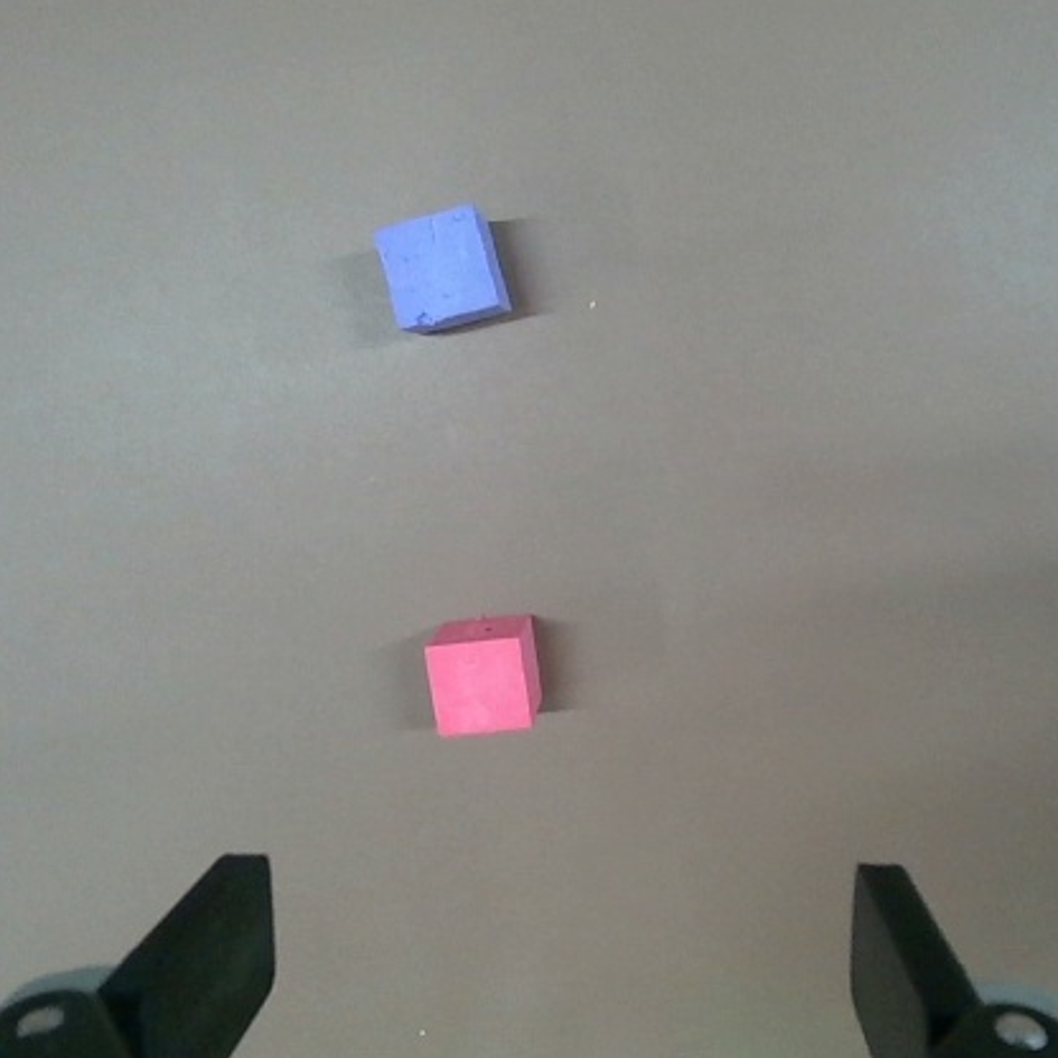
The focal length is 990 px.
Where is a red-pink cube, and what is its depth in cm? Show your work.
Pixel: (484, 680)
Endpoints: (477, 618), (490, 734)
Apparent size = sqrt((490 - 477)^2 + (734 - 618)^2) = 117 px
Physical size: about 7.6 cm
Distance from the camera = focal length * physical size / apparent size = 990 * 7.6 / 117 = 64.3 cm
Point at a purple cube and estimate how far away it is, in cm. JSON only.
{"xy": [441, 268], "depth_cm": 57.2}
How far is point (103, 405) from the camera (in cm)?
64.8
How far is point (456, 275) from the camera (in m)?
0.573
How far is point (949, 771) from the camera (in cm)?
67.9
